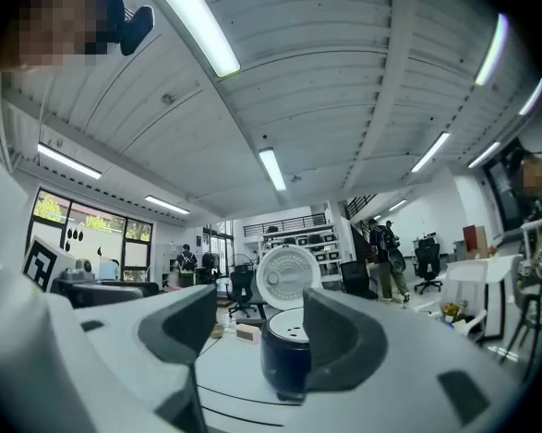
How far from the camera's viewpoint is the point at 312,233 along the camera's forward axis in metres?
3.47

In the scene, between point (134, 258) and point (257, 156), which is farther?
point (134, 258)

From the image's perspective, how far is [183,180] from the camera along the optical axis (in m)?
2.49

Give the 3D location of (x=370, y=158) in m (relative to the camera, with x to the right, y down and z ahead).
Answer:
(2.051, -1.189, 2.462)

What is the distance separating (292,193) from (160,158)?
3124 millimetres

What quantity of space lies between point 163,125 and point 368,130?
9.728 ft

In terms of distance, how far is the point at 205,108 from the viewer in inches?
50.47

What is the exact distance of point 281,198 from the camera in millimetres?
3984

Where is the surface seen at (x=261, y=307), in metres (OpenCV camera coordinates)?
(-0.091, 1.065, 1.441)

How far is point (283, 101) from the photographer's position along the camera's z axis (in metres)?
1.39

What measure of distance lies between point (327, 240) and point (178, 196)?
11.862 feet

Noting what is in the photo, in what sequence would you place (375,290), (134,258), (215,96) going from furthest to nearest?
(134,258) > (375,290) > (215,96)

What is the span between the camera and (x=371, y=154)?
85.73 inches

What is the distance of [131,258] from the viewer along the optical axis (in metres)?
2.77

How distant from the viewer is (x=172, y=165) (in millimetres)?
2028

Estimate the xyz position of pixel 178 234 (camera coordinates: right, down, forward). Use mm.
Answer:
(-3352, 629, 4427)

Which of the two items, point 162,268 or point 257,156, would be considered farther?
point 162,268

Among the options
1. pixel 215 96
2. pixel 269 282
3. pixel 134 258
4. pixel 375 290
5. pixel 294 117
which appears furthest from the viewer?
pixel 134 258

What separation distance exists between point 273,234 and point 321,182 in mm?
1782

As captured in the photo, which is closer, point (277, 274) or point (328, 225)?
point (277, 274)

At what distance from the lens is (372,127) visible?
172.5cm

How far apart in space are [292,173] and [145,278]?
5.09 metres

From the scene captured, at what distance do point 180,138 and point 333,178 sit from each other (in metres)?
3.26
